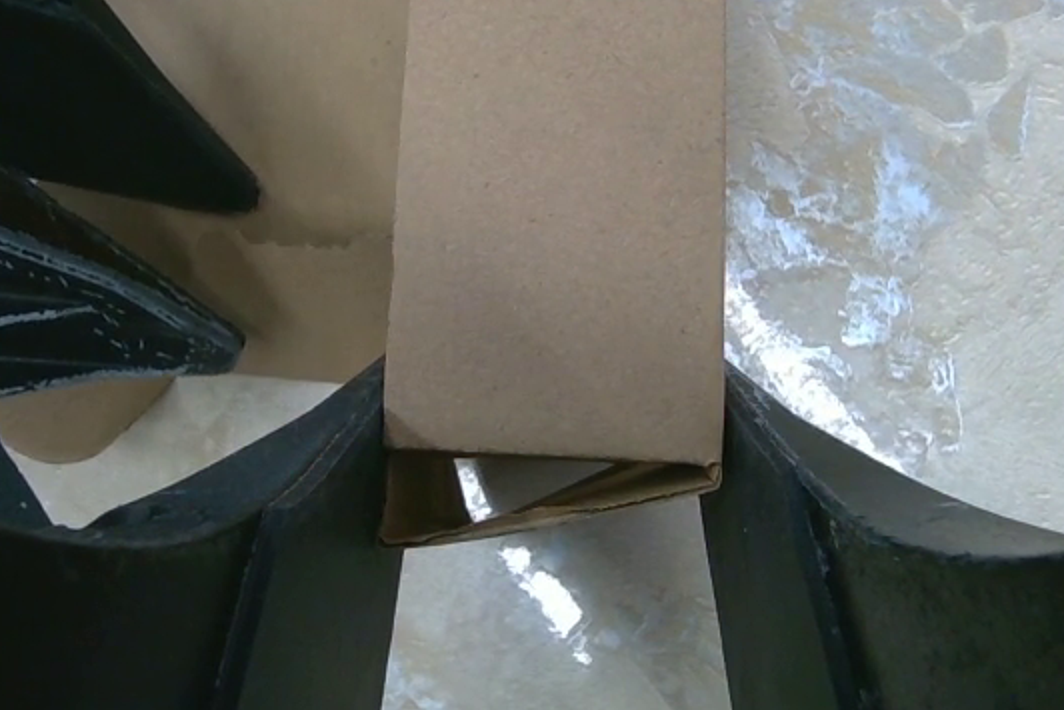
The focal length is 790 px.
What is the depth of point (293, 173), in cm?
22.6
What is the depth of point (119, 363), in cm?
16.9
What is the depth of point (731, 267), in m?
0.21
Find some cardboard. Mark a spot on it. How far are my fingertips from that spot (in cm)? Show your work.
Where the fingertips would meet: at (554, 369), depth ≈ 14.9 cm
Cardboard: at (557, 303), depth ≈ 11.4 cm
Forward = object depth − fingertip depth = 11.4 − 14.9 = -3.5 cm
Right of the fingertips ≈ 0.1 cm
Down from the fingertips ≈ -1.4 cm
Total distance = √(forward² + right² + down²) = √((-3.5)² + 0.1² + (-1.4)²) = 3.8 cm
